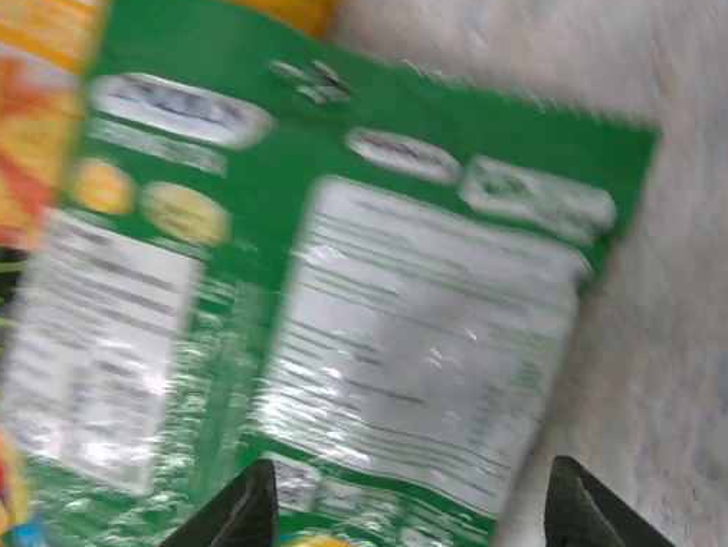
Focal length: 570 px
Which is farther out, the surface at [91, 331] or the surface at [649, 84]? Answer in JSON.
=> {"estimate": "surface at [91, 331]"}
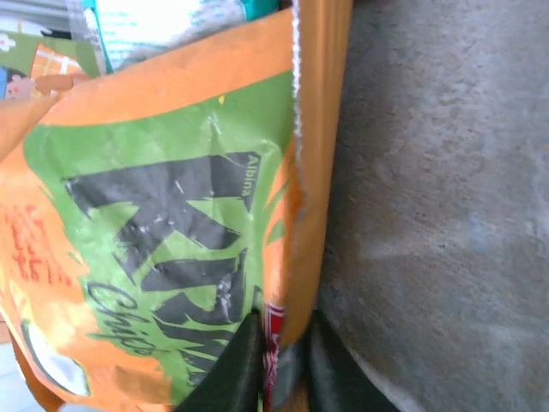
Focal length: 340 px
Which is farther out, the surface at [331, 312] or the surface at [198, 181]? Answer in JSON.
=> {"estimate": "surface at [331, 312]"}
